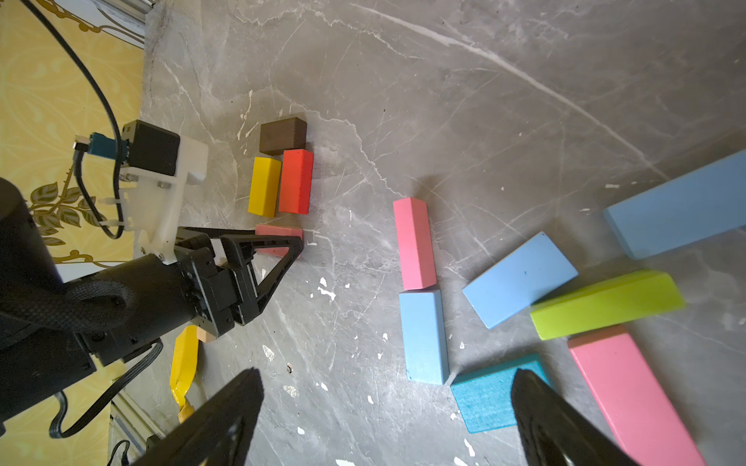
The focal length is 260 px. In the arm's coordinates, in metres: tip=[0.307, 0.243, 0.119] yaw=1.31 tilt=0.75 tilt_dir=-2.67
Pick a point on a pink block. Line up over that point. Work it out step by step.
Pink block: pixel (649, 429)
Where the gripper would land: (463, 319)
Offset right in the picture ≈ 0.093 m
Offset up in the picture ≈ -0.036 m
Picture right, in the arm's axes = (cos(yaw), sin(yaw)) = (cos(1.31), sin(1.31)) = (0.258, 0.966)
Picture up, in the arm's axes = (-sin(yaw), cos(yaw)) = (-0.966, 0.258)
Move = offset right × picture right + offset up × picture up = 0.093 × (0.258, 0.966) + (-0.036) × (-0.966, 0.258) = (0.059, 0.081) m
New position = tip + move = (0.307, 0.243) + (0.059, 0.081) = (0.366, 0.324) m
Distance to move = √(0.059² + 0.081²) = 0.100 m
Lined up already (within 0.02 m)? 0.100 ≥ 0.02, so no
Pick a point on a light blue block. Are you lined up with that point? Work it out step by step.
Light blue block: pixel (534, 269)
Where the gripper would land: (463, 319)
Offset right in the picture ≈ 0.045 m
Offset up in the picture ≈ 0.036 m
Picture right, in the arm's axes = (cos(yaw), sin(yaw)) = (cos(1.31), sin(1.31)) = (0.258, 0.966)
Picture up, in the arm's axes = (-sin(yaw), cos(yaw)) = (-0.966, 0.258)
Move = offset right × picture right + offset up × picture up = 0.045 × (0.258, 0.966) + 0.036 × (-0.966, 0.258) = (-0.023, 0.053) m
New position = tip + move = (0.307, 0.243) + (-0.023, 0.053) = (0.284, 0.296) m
Distance to move = √((-0.023)² + 0.053²) = 0.058 m
Lined up (within 0.02 m)? 0.058 ≥ 0.02, so no
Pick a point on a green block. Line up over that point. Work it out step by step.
Green block: pixel (638, 295)
Where the gripper would land: (463, 319)
Offset right in the picture ≈ 0.087 m
Offset up in the picture ≈ 0.026 m
Picture right, in the arm's axes = (cos(yaw), sin(yaw)) = (cos(1.31), sin(1.31)) = (0.258, 0.966)
Picture up, in the arm's axes = (-sin(yaw), cos(yaw)) = (-0.966, 0.258)
Move = offset right × picture right + offset up × picture up = 0.087 × (0.258, 0.966) + 0.026 × (-0.966, 0.258) = (-0.003, 0.091) m
New position = tip + move = (0.307, 0.243) + (-0.003, 0.091) = (0.304, 0.334) m
Distance to move = √((-0.003)² + 0.091²) = 0.091 m
Lined up already (within 0.02 m)? 0.091 ≥ 0.02, so no
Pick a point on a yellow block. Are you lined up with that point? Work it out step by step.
Yellow block: pixel (265, 178)
Where the gripper would land: (463, 319)
Offset right in the picture ≈ -0.207 m
Offset up in the picture ≈ 0.120 m
Picture right, in the arm's axes = (cos(yaw), sin(yaw)) = (cos(1.31), sin(1.31)) = (0.258, 0.966)
Picture up, in the arm's axes = (-sin(yaw), cos(yaw)) = (-0.966, 0.258)
Move = offset right × picture right + offset up × picture up = -0.207 × (0.258, 0.966) + 0.120 × (-0.966, 0.258) = (-0.169, -0.169) m
New position = tip + move = (0.307, 0.243) + (-0.169, -0.169) = (0.138, 0.074) m
Distance to move = √((-0.169)² + (-0.169)²) = 0.239 m
Lined up (within 0.02 m)? 0.239 ≥ 0.02, so no
